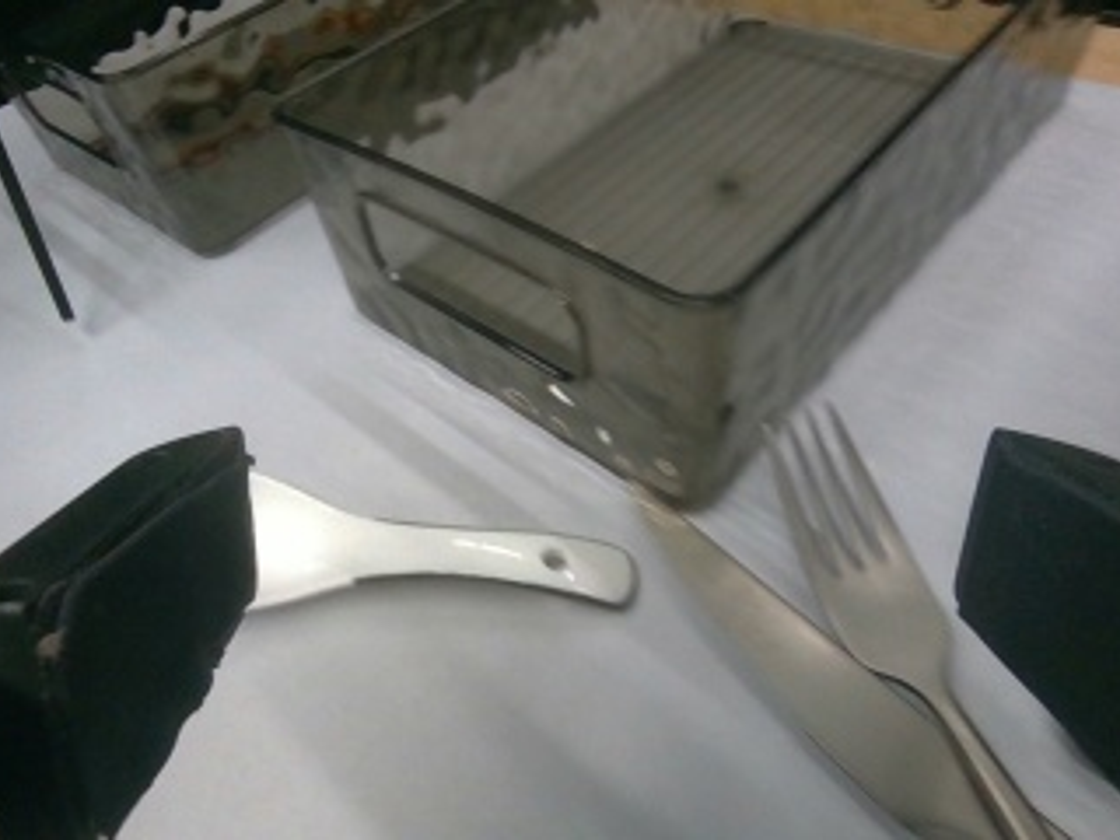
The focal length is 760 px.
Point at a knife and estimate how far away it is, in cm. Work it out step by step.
Location: (866, 726)
Edges: (779, 701), (836, 644)
Size in the image = sqrt((836 - 779)^2 + (701 - 644)^2) = 81 px
Actual size: about 1.8 cm
Depth = focal length * actual size / size in the image = 760 * 1.8 / 81 = 16.9 cm
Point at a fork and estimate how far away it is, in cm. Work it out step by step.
Location: (876, 596)
Edges: (860, 656), (943, 611)
Size in the image = sqrt((943 - 860)^2 + (656 - 611)^2) = 94 px
Actual size: about 2.2 cm
Depth = focal length * actual size / size in the image = 760 * 2.2 / 94 = 17.8 cm
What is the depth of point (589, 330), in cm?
17.4
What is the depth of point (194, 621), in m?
0.07
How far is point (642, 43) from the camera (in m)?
0.33
